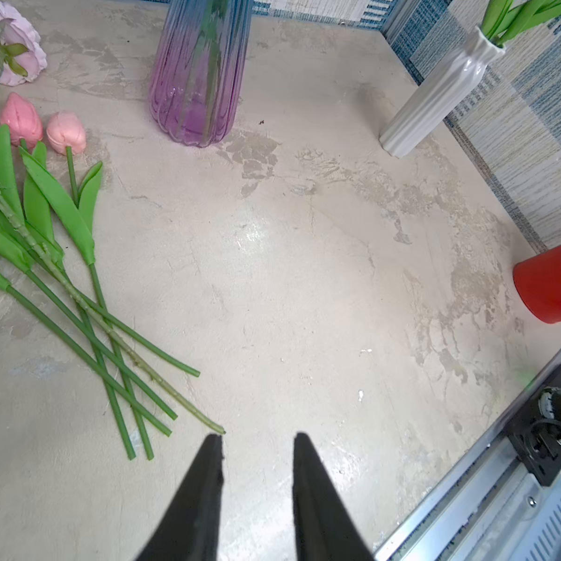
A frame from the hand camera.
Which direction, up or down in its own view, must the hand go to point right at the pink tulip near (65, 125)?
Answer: up
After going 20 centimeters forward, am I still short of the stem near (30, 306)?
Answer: no
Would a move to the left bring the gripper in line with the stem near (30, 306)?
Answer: yes
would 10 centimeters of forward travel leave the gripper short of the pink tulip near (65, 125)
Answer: yes
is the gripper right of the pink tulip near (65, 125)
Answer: yes
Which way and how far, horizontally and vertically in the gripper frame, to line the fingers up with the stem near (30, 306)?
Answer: left: 18.9 centimeters, down: 5.3 centimeters
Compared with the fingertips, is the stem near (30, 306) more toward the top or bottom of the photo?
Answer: top
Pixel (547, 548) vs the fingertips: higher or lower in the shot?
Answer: lower
